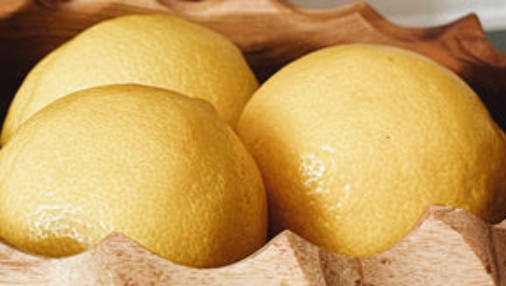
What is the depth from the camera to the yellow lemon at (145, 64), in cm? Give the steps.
Opposite edges: (10, 102), (258, 84)
Actual size parallel to the image plane ≈ 10.2 cm
Apparent size = √((258 − 10)² + (102 − 84)²) = 249 px
Focal length ≈ 1370 px
Distance from the camera = focal length × actual size / apparent size = 1370 × 10.2 / 249 = 56.1 cm
